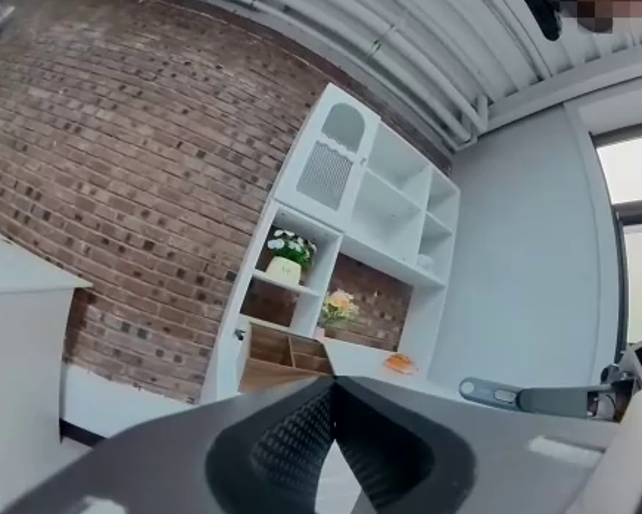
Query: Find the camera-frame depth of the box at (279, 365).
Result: 39.8 centimetres or so.
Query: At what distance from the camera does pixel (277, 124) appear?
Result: Somewhere near 111.1 centimetres.
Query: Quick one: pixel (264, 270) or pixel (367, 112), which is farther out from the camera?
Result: Pixel (367, 112) is deeper.
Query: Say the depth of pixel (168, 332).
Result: Somewhere near 81.9 centimetres.
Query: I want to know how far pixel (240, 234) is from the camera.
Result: About 99.5 centimetres from the camera.
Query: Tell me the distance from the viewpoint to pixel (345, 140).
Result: The camera is 91.9 centimetres from pixel (345, 140).
